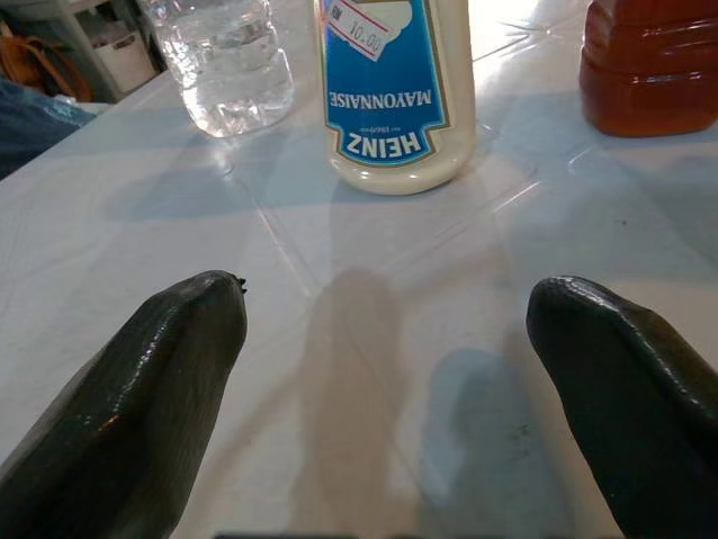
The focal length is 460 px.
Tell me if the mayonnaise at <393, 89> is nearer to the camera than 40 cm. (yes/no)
Yes
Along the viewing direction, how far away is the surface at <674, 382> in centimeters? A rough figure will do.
6 cm
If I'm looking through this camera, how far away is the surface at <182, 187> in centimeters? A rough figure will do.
22 cm
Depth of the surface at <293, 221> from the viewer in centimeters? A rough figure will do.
18 cm
